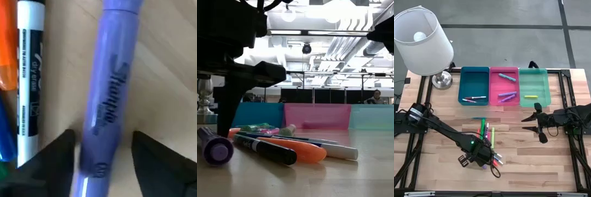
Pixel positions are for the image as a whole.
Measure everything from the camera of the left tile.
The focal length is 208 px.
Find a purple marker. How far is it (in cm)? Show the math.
Location: (109, 103)
Edges: (89, 96), (125, 102)
Size in pixels = √((125 - 89)² + (102 - 96)²) = 36 px
Physical size ≈ 1.4 cm
Depth = focal length · physical size / size in pixels = 208 · 1.4 / 36 = 8.1 cm
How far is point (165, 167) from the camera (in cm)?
7.1
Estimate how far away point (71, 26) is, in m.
0.080
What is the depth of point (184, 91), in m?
0.086
